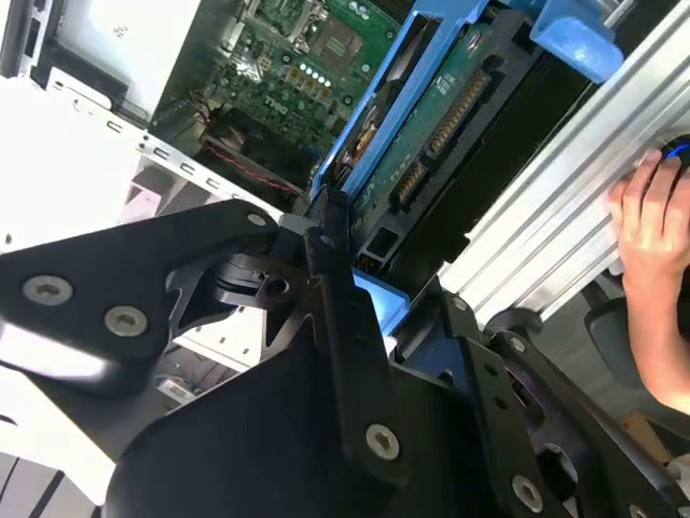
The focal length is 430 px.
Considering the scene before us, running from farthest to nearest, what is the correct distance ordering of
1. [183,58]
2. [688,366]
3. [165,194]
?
[688,366]
[165,194]
[183,58]

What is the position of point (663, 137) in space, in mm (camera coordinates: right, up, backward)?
(365, 136, -481)

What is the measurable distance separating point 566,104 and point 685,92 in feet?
1.615

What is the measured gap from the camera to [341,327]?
82mm

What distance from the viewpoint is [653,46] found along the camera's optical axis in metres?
0.435

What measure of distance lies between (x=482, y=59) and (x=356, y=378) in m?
0.083

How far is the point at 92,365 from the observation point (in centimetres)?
6.1

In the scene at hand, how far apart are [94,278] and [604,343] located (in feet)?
2.583

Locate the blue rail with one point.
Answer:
(396,109)

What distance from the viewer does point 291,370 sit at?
7.7cm

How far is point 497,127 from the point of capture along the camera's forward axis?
0.109 metres

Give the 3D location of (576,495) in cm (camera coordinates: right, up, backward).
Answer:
(4.8, -4.9, -8.7)

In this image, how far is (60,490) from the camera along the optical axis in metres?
1.079

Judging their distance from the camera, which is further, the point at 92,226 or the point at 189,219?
the point at 92,226

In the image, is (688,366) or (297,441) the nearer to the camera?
(297,441)

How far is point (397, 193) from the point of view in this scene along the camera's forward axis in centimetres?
12.2

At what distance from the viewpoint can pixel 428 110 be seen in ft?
0.407

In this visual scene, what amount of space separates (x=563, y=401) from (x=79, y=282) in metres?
0.107
